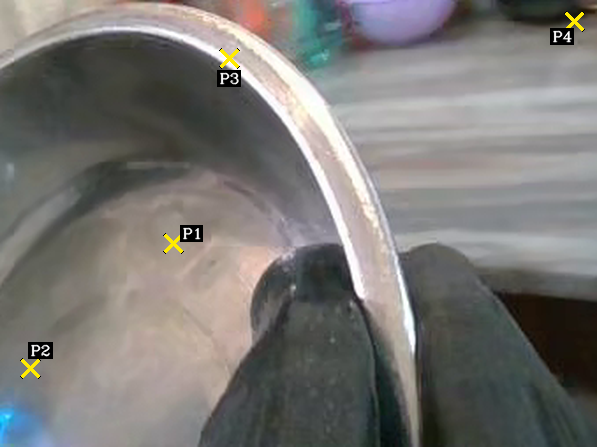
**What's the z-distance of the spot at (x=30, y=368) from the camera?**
16.9 cm

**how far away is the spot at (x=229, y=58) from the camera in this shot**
10.7 cm

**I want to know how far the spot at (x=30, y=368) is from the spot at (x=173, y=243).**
5.1 cm

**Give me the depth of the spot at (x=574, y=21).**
81.4 cm

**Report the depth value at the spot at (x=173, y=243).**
15.2 cm

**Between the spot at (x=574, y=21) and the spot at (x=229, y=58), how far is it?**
80.5 cm

